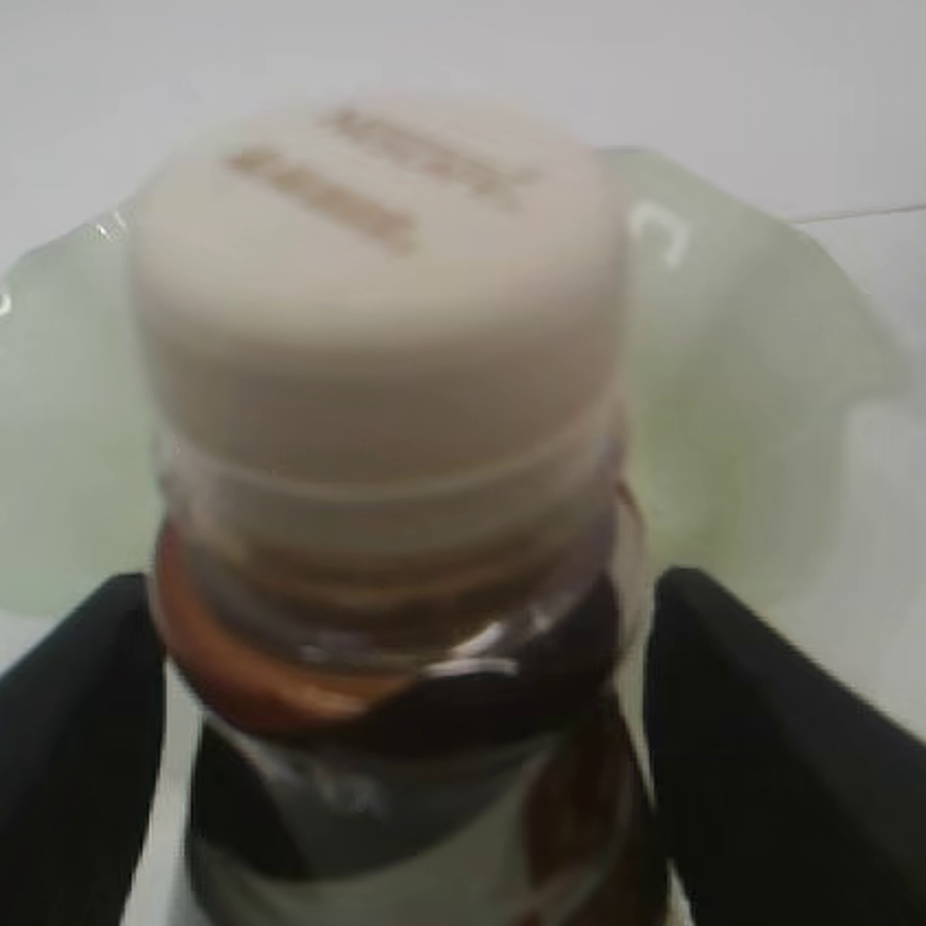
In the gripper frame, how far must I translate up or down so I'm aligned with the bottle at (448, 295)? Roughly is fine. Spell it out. six centimetres up
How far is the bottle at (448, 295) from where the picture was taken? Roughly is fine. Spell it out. six centimetres
